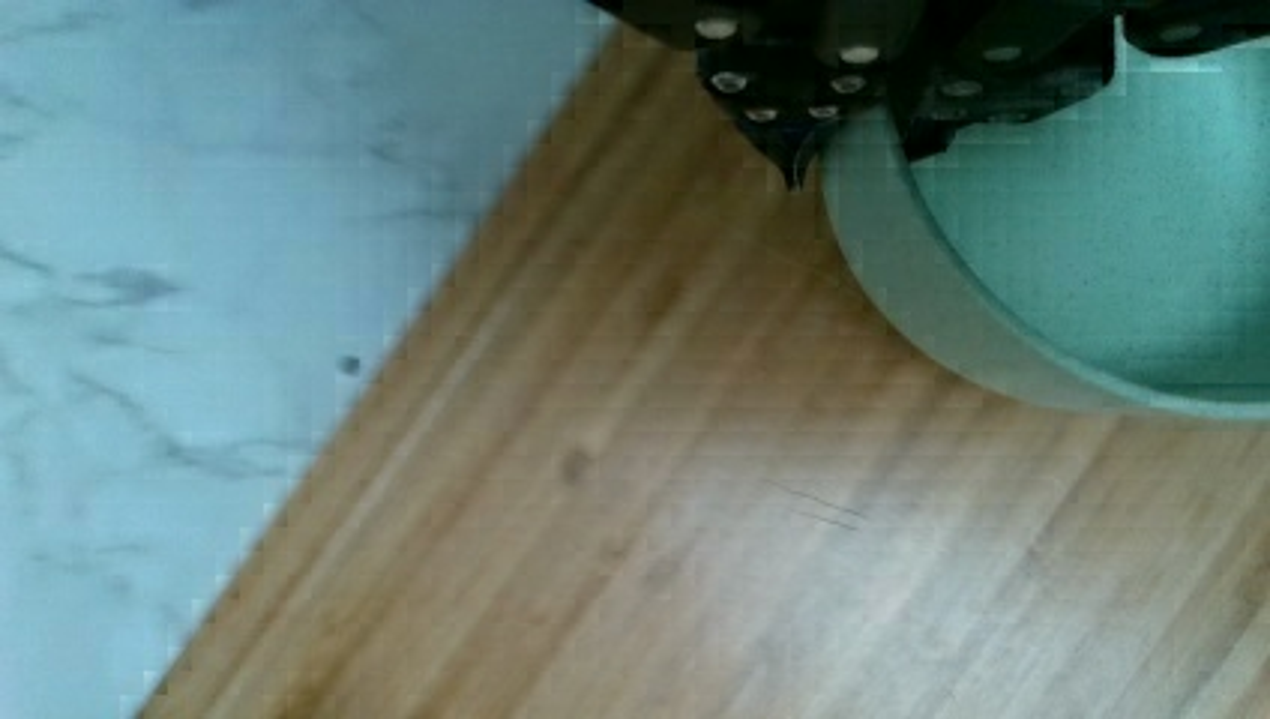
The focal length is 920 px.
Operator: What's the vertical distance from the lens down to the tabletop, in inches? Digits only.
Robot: 9.8
